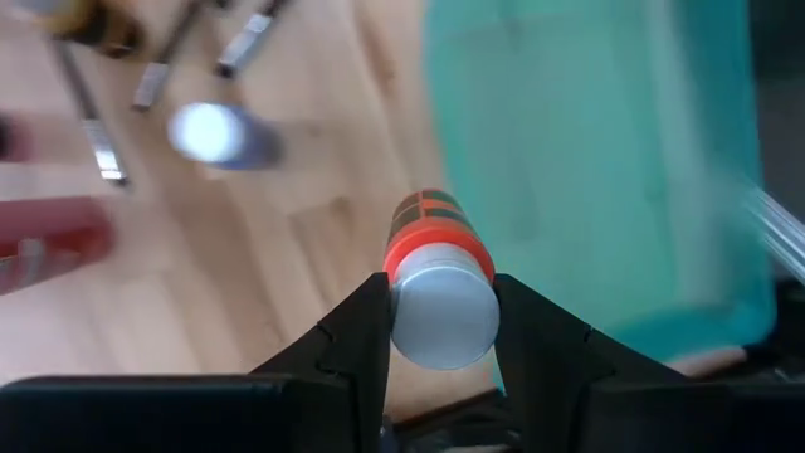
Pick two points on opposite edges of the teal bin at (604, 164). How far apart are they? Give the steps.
Physical size: about 21.0 cm
Edges: (449, 189), (760, 160)
Size in the image = sqrt((760 - 449)^2 + (189 - 160)^2) = 312 px
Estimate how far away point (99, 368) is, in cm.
29.4
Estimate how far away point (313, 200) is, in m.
0.292
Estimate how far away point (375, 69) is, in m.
0.284
